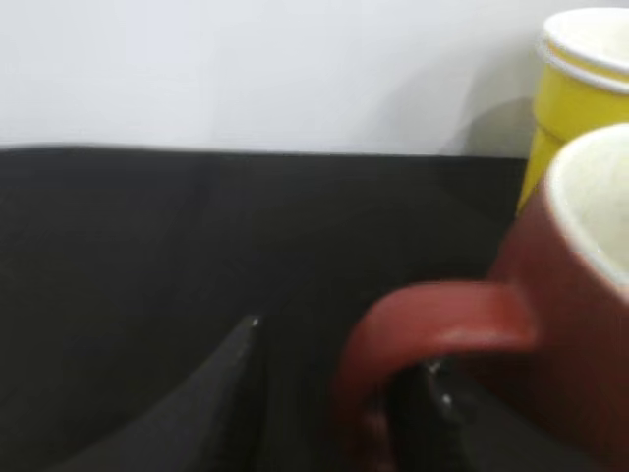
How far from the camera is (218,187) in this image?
0.785 ft

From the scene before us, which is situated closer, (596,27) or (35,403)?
(35,403)

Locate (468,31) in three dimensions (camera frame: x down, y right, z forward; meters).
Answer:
(-0.090, 0.074, 0.234)

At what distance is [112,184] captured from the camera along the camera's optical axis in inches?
9.52

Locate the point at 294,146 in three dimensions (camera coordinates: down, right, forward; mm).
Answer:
(-42, -12, 275)

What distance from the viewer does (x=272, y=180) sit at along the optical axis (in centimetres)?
24.4

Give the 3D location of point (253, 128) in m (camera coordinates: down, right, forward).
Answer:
(-0.051, -0.034, 0.270)

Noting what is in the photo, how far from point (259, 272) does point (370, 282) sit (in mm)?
43

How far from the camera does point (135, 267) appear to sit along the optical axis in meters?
0.193

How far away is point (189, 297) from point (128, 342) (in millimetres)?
26

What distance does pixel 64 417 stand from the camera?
0.470 ft

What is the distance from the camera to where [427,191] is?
234 mm

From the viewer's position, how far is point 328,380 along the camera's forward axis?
15.3 cm

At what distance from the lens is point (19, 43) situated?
0.249m

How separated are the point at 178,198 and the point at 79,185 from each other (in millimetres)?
53

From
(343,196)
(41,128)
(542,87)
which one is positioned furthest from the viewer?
(41,128)

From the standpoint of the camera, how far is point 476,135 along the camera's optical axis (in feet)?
0.869

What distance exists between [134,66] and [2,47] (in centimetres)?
6.8

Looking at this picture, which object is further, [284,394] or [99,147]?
[99,147]

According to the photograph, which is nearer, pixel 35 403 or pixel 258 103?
pixel 35 403

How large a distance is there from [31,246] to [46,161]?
0.240ft

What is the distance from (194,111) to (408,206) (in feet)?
0.423

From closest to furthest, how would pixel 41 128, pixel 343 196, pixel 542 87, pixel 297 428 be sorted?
pixel 297 428 → pixel 542 87 → pixel 343 196 → pixel 41 128
